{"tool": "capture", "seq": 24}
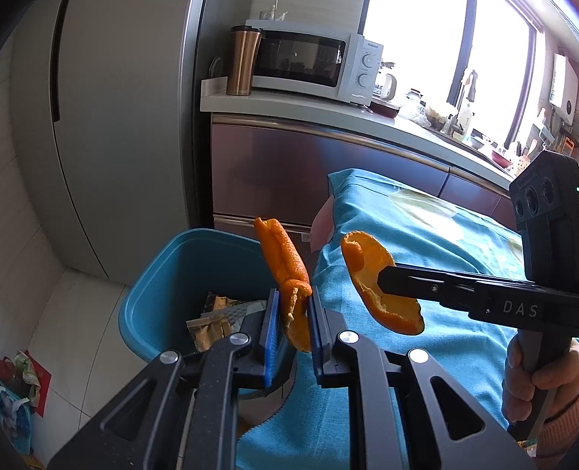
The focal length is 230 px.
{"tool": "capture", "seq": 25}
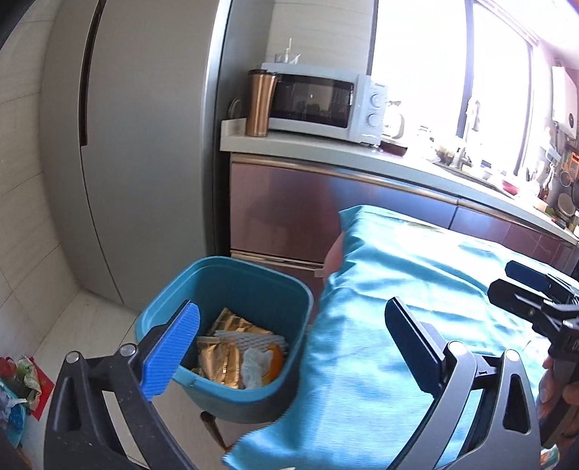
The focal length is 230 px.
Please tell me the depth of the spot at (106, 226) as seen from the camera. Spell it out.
six hundred fifty millimetres

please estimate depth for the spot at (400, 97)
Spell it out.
one thousand fourteen millimetres

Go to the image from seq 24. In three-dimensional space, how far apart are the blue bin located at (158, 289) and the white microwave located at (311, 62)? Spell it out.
seven hundred fifteen millimetres

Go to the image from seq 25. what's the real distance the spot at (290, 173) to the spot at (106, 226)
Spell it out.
six hundred ninety-three millimetres

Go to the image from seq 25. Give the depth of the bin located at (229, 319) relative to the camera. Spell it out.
three hundred sixty millimetres

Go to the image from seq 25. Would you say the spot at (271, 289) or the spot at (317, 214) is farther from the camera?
the spot at (317, 214)

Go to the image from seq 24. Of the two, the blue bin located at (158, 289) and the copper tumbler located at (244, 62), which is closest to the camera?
the blue bin

